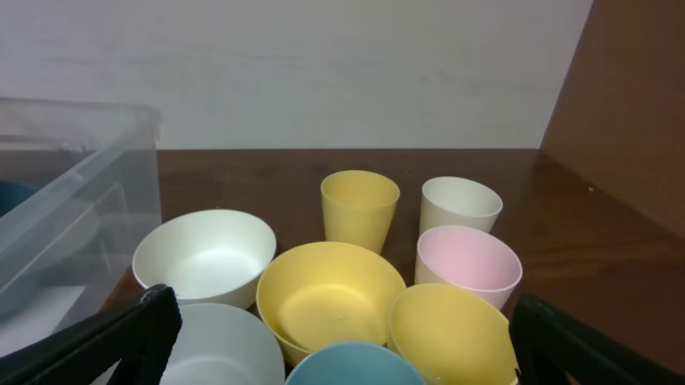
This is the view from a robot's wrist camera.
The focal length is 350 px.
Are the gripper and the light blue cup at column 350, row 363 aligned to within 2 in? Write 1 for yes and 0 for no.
0

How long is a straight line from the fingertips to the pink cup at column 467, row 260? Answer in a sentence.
It measures 9.5 in.

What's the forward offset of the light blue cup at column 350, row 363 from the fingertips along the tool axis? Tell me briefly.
2.5 in.

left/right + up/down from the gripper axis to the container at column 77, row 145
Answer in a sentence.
The in-plane displacement from the gripper axis to the container at column 77, row 145 amounts to 10.7 in left and 1.3 in down.

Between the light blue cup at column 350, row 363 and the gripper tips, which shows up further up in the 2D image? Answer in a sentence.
In the 2D image, the gripper tips appear further up.

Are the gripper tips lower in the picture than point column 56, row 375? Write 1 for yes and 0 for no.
0.

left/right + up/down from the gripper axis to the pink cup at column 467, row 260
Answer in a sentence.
In the tool frame, pointing the fingers straight at the pink cup at column 467, row 260 calls for a shift of 4.4 in right and 4.4 in down.

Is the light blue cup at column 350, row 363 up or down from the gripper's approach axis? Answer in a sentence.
The gripper should go down.

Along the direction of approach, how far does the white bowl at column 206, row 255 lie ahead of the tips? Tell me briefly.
About 8.8 in, forward only.

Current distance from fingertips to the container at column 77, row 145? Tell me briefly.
15.1 in, roughly.

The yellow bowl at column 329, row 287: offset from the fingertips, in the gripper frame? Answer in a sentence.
Move 0.4 in left, 5.9 in down and 7.6 in forward.

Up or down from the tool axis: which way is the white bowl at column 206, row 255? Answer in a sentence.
For pointing at the white bowl at column 206, row 255, the required vertical shift in the gripper frame is down.

